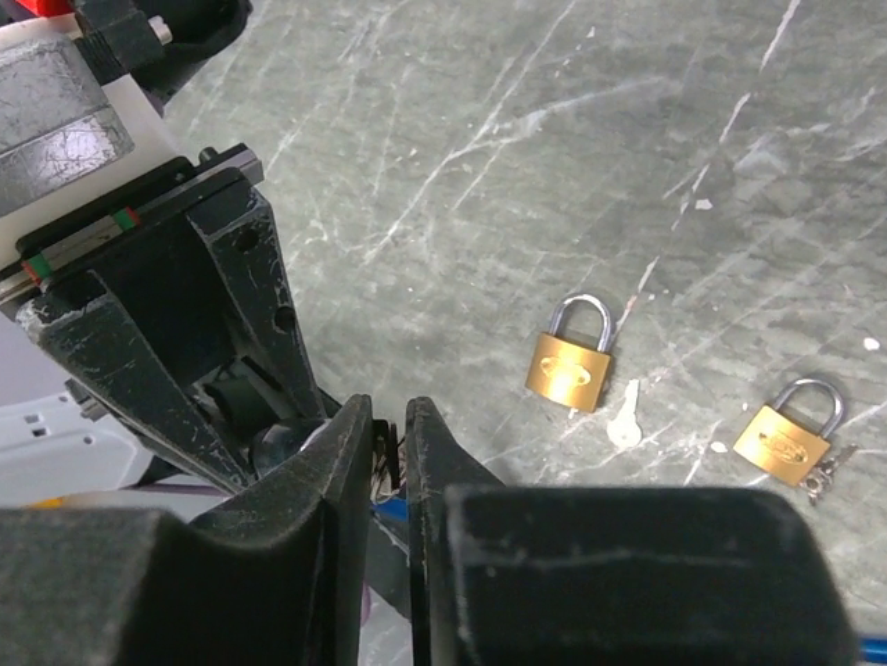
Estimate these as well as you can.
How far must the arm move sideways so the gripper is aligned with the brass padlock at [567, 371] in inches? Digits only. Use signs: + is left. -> -4.0
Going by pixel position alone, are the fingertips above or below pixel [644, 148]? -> Below
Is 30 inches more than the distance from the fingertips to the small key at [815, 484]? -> Yes
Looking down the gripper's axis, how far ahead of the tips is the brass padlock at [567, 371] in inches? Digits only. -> 5.7
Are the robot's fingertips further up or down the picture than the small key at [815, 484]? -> Up
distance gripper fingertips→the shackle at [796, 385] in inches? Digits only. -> 10.8
